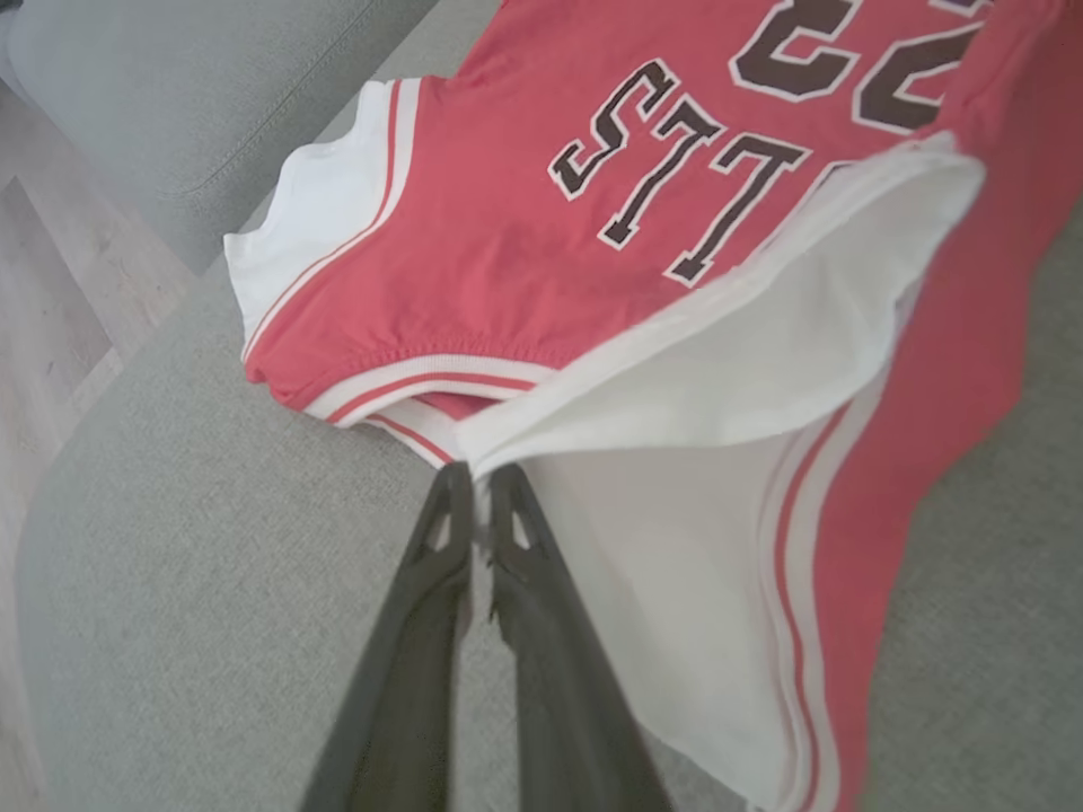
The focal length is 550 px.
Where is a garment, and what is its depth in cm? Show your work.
Location: (573, 184)
Edges: (230, 267), (1013, 77)
Apparent span = √((1013 - 230)² + (267 - 77)²) = 806 px
True span ≈ 32.8 cm
Distance = focal length × true span / apparent span = 550 × 32.8 / 806 = 22.4 cm
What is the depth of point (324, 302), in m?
0.222
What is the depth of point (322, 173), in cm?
28.3
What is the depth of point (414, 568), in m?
0.079
